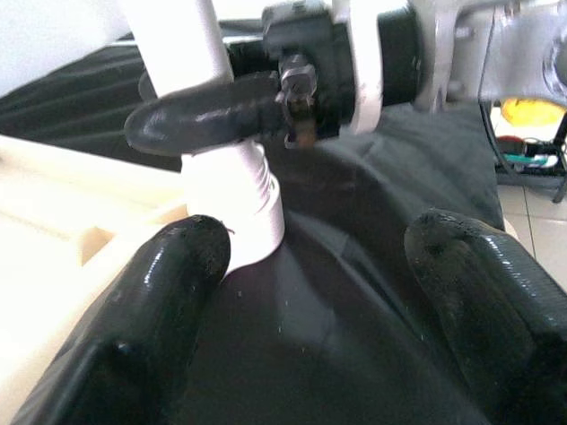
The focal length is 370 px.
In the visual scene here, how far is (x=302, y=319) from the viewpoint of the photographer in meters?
0.200

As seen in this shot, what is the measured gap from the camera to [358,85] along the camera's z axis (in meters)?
0.153

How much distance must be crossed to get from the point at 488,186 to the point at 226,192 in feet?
0.649

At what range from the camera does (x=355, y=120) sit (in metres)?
0.163

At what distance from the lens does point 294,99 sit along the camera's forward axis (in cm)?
14.8

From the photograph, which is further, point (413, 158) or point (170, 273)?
point (413, 158)

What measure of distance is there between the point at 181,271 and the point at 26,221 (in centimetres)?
26.5

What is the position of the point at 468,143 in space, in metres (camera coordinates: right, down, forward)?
(0.163, -0.061, 0.317)

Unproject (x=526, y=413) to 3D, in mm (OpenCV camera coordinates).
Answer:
(41, 34, 61)

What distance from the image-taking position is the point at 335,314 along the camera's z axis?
199 millimetres

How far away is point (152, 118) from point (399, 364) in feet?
0.520

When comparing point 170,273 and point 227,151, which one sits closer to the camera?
point 170,273

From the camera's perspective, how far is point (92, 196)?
277 millimetres

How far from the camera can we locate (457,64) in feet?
0.519

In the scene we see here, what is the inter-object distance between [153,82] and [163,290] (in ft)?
0.411

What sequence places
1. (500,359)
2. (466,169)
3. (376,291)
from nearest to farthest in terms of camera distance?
(500,359)
(376,291)
(466,169)

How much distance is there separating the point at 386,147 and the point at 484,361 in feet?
0.893

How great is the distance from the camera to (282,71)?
0.148 metres

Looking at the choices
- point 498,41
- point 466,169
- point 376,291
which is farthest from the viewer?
point 466,169

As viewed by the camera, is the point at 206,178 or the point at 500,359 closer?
the point at 500,359

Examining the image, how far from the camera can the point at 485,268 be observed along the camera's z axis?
0.224 feet

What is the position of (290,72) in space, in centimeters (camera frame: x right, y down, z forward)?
(0.3, -5.6, 14.3)

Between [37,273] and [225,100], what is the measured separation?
184mm
